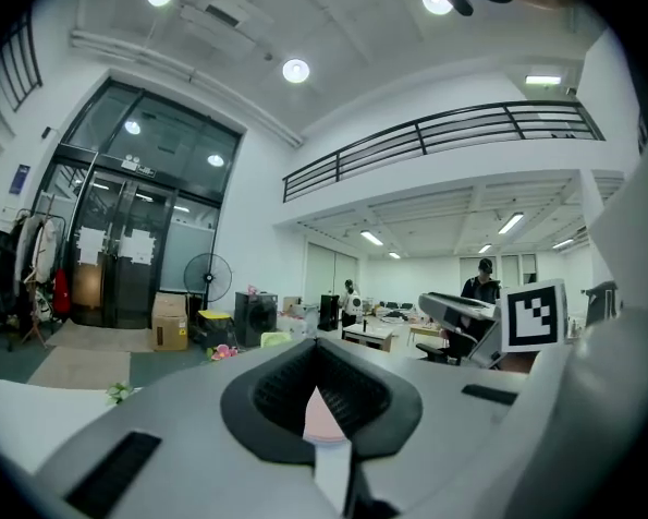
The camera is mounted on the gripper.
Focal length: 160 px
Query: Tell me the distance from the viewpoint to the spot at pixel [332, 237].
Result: That's 235.1 in.
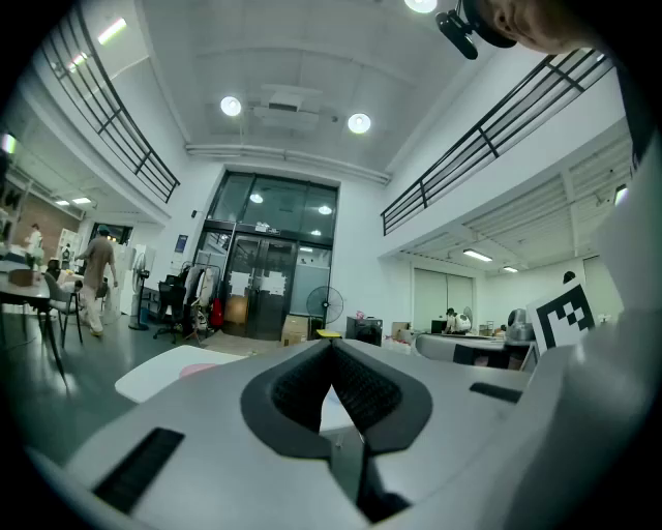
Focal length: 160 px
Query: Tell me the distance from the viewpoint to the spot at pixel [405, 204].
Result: That's 145.1 in.
